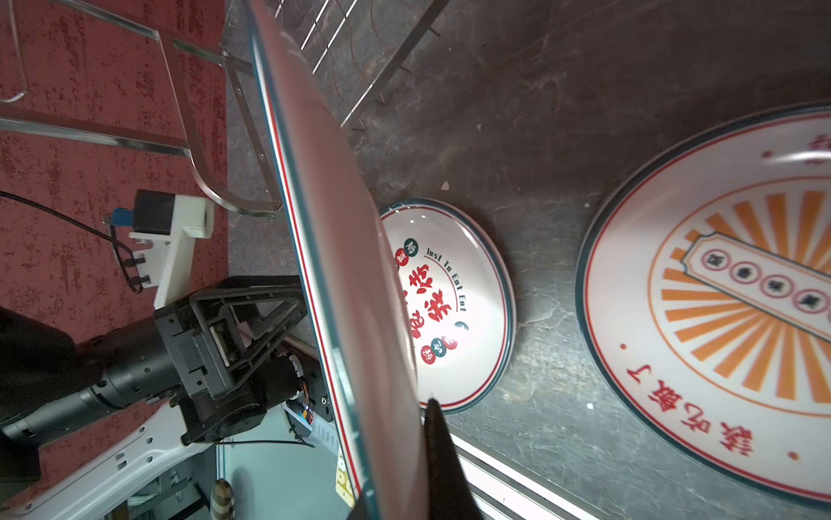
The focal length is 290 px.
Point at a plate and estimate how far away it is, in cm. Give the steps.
Location: (705, 262)
Edges: (703, 133), (703, 463)
Size in pixels = 463 − 133 = 330 px
True size ≈ 17.1 cm
Distance = focal length × true size / size in pixels = 290 × 17.1 / 330 = 15.0 cm
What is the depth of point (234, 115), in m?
0.57
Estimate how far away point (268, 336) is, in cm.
21.9
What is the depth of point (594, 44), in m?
0.21
